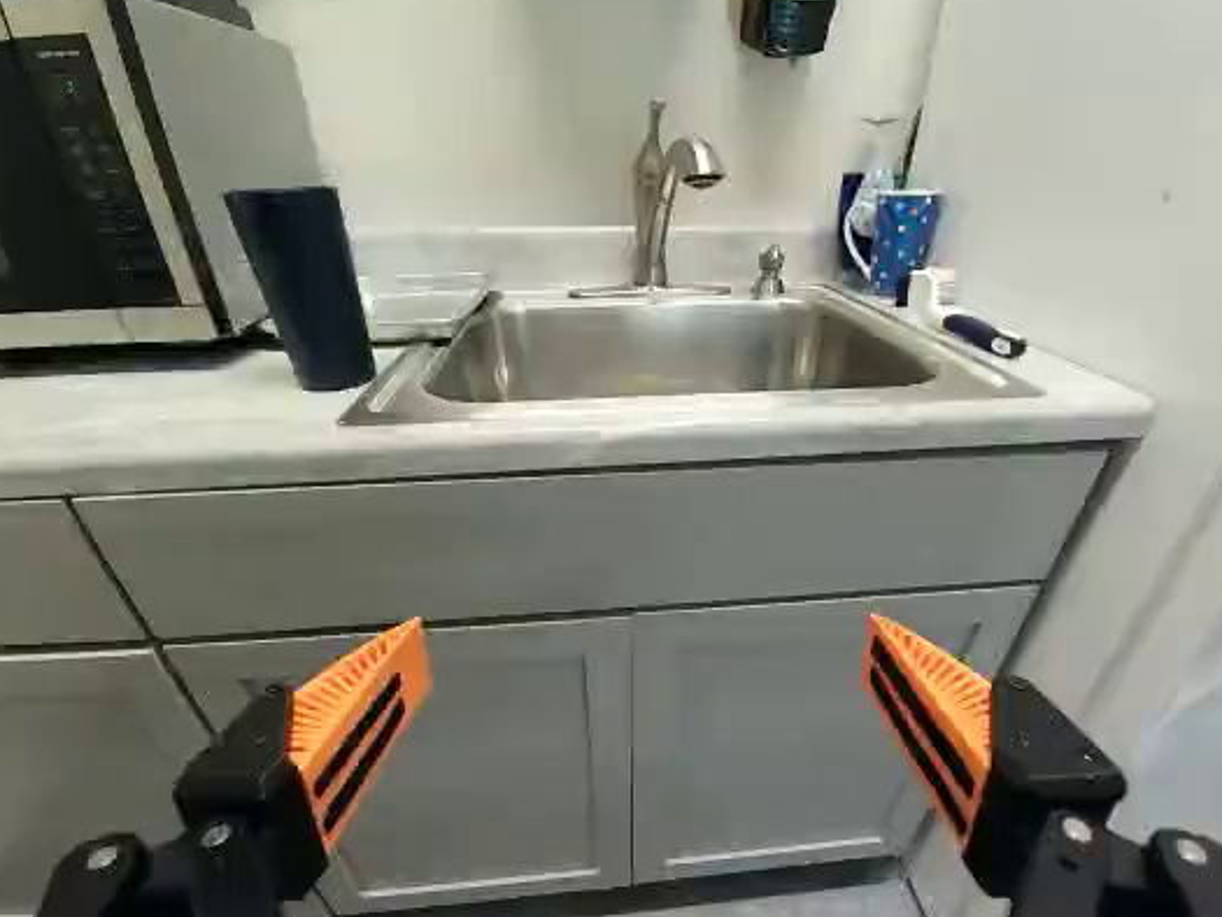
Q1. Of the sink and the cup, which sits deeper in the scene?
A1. The sink

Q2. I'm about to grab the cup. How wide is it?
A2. About 81 millimetres

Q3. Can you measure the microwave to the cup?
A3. About 281 millimetres

